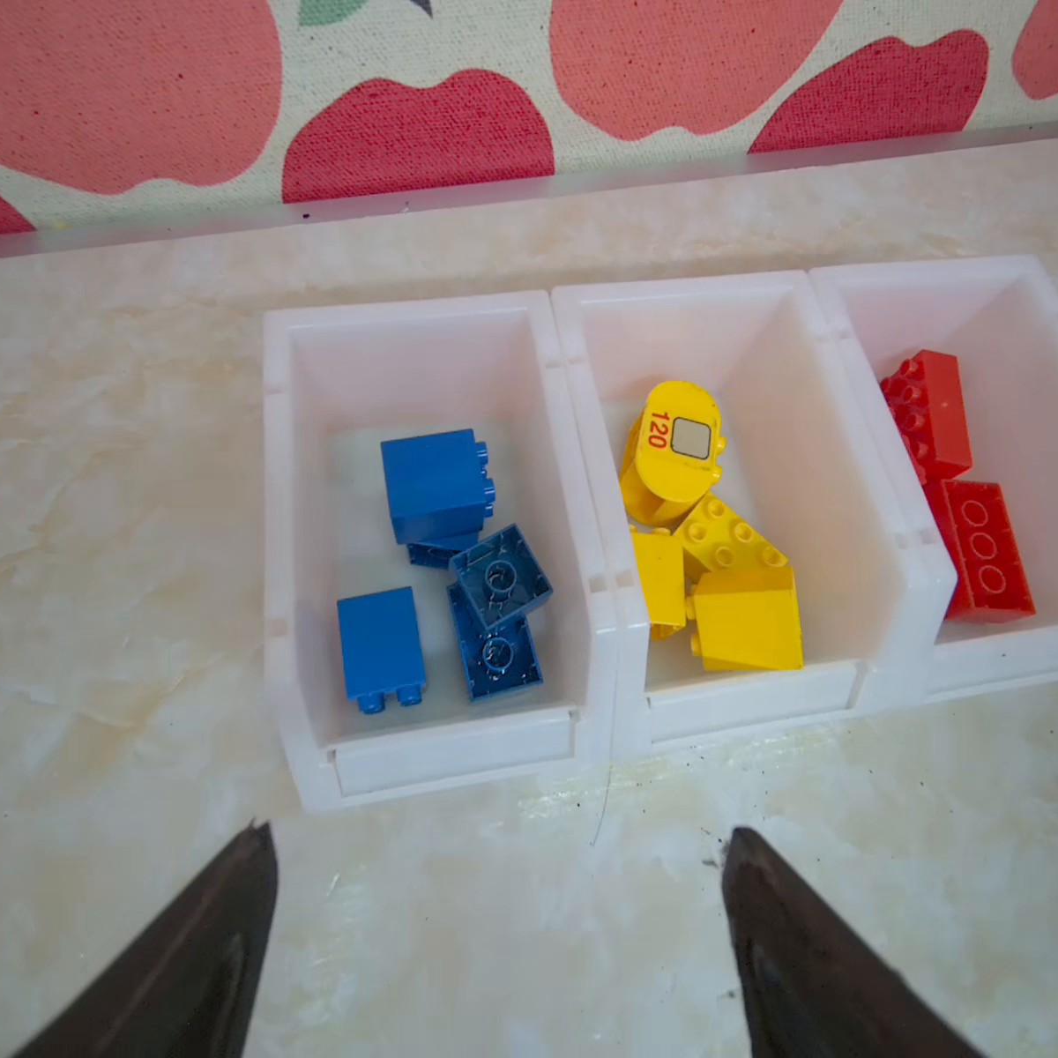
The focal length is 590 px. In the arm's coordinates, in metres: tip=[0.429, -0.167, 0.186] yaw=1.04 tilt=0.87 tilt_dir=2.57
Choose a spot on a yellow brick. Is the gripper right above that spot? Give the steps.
Yellow brick: at (742, 607)
Going straight down, the gripper lands at: (474, 815)
Gap right in the picture: about 0.109 m
Gap up in the picture: about 0.073 m
Picture right, in the arm's axes = (cos(yaw), sin(yaw)) = (cos(1.04), sin(1.04)) = (0.506, 0.862)
Picture up, in the arm's axes = (-sin(yaw), cos(yaw)) = (-0.862, 0.506)
Move = gap right * picture right + gap up * picture up = 0.109 * (0.506, 0.862) + 0.073 * (-0.862, 0.506) = (-0.008, 0.131) m
Goal = tip + move = (0.429, -0.167) + (-0.008, 0.131) = (0.421, -0.036) m
Length of the move = sqrt((-0.008)^2 + 0.131^2) = 0.131 m
Lined up (within 0.02 m)? 0.131 >= 0.02, so no
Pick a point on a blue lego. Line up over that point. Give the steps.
Blue lego: at (378, 619)
Going straight down, the gripper lands at: (474, 815)
Gap right in the picture: about -0.042 m
Gap up in the picture: about 0.072 m
Picture right, in the arm's axes = (cos(yaw), sin(yaw)) = (cos(1.04), sin(1.04)) = (0.506, 0.862)
Picture up, in the arm's axes = (-sin(yaw), cos(yaw)) = (-0.862, 0.506)
Move = gap right * picture right + gap up * picture up = -0.042 * (0.506, 0.862) + 0.072 * (-0.862, 0.506) = (-0.083, 0.000) m
Goal = tip + move = (0.429, -0.167) + (-0.083, 0.000) = (0.346, -0.167) m
Length of the move = sqrt((-0.083)^2 + 0.000^2) = 0.083 m
Lined up before moving (within 0.02 m)? 0.083 >= 0.02, so no
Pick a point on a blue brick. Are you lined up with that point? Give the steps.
Blue brick: at (502, 663)
Going straight down, the gripper lands at: (474, 815)
Gap right in the picture: about 0.010 m
Gap up in the picture: about 0.057 m
Picture right, in the arm's axes = (cos(yaw), sin(yaw)) = (cos(1.04), sin(1.04)) = (0.506, 0.862)
Picture up, in the arm's axes = (-sin(yaw), cos(yaw)) = (-0.862, 0.506)
Move = gap right * picture right + gap up * picture up = 0.010 * (0.506, 0.862) + 0.057 * (-0.862, 0.506) = (-0.044, 0.037) m
Goal = tip + move = (0.429, -0.167) + (-0.044, 0.037) = (0.385, -0.130) m
Length of the move = sqrt((-0.044)^2 + 0.037^2) = 0.057 m
Lined up (within 0.02 m)? 0.057 >= 0.02, so no
